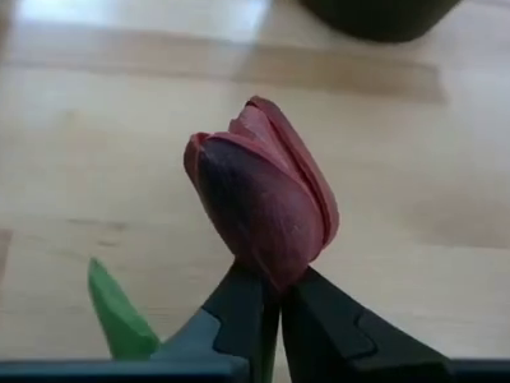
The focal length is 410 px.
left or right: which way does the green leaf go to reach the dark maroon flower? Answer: Right
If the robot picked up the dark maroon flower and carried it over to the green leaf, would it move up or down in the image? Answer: Down
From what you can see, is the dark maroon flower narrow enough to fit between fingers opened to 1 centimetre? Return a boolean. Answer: False
